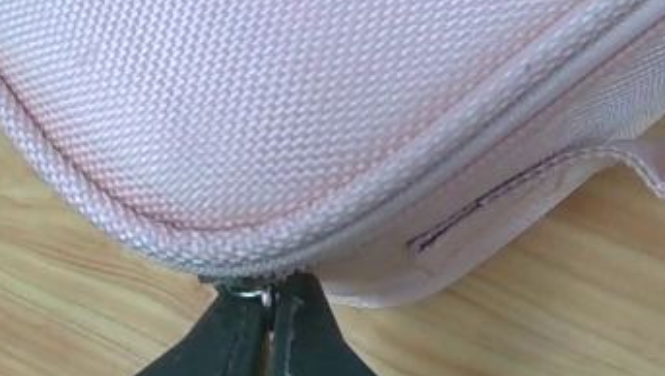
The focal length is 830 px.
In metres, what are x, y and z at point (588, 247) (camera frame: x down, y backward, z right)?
(0.014, -0.193, 0.058)

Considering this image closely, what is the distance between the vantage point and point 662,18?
0.11m

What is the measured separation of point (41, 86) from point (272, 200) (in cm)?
4.0

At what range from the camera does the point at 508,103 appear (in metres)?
0.11

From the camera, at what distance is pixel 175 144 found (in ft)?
0.38

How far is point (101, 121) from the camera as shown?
0.12 metres

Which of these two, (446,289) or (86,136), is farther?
(446,289)

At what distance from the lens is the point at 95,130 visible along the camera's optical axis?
0.390 ft

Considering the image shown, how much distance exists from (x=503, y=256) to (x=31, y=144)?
0.12 meters

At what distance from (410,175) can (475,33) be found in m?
0.02

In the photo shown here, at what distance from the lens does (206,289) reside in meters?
0.21

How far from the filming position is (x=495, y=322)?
0.19m

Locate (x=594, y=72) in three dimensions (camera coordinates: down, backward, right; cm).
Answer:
(-1.5, -11.0, 3.4)

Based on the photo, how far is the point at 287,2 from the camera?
0.374ft

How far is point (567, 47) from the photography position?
0.10 metres

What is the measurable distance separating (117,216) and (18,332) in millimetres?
122

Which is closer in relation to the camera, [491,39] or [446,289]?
[491,39]

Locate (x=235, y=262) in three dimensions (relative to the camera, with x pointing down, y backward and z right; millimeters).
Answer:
(10, -111, -13)
